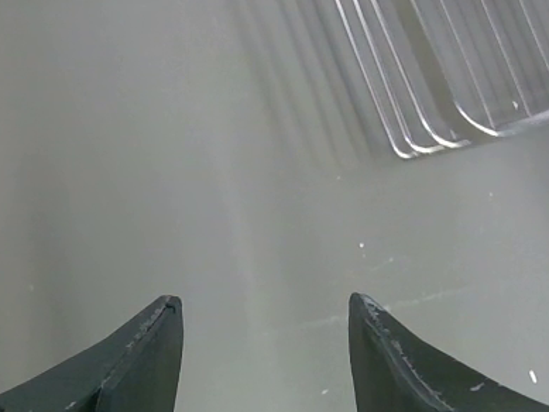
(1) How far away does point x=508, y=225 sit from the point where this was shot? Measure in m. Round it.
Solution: 0.37
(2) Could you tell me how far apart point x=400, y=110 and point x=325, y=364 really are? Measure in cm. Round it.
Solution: 17
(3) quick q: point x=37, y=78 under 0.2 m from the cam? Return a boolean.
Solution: False
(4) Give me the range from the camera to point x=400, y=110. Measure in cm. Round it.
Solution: 37
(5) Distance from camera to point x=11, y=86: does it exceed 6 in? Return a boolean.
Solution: True
